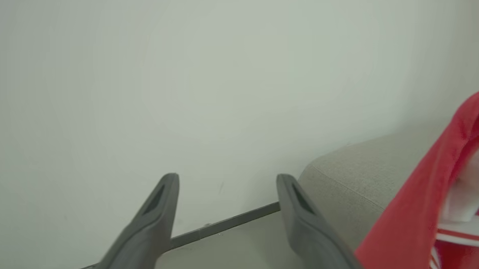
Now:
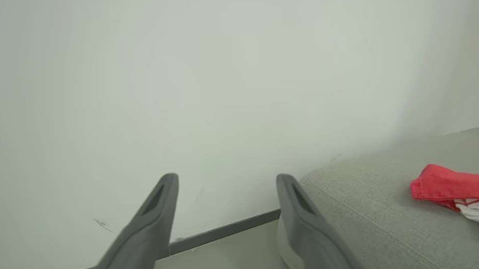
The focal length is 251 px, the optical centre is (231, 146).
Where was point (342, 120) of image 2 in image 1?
[348, 112]
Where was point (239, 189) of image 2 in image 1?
[257, 179]
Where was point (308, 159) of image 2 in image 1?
[319, 149]
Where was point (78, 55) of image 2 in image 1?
[120, 79]
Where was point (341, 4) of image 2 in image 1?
[335, 10]
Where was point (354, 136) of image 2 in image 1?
[362, 126]
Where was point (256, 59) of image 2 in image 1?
[262, 66]
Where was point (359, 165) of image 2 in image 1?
[357, 151]
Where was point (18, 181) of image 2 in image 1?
[81, 180]
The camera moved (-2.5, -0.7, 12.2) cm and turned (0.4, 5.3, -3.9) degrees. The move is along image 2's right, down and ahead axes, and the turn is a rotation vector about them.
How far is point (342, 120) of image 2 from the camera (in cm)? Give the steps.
In image 1: (348, 112)
Lens distortion: small
Corrected for the turn = (348, 112) rotated by (-0.4, -5.3, 3.9) degrees = (323, 122)
Parallax in x = 323 − 342 = -19 px
Pixels from centre = 323 − 231 = 92 px
Depth = (focal length × move right − pixels from centre × move ahead) ÷ parallax = (251 × (-2.5) − 92 × 12.2) ÷ (-19) = (-627.5 − 1122.4) ÷ (-19) = -1749.9 ÷ (-19) = 92.1 cm
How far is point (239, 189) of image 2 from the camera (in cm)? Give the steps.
In image 1: (257, 179)
Lens distortion: small
Corrected for the turn = (257, 179) rotated by (-0.4, -5.3, 3.9) degrees = (231, 182)
Parallax in x = 231 − 239 = -8 px, too small to triangulate
Estimated depth ≈ 82.4 cm
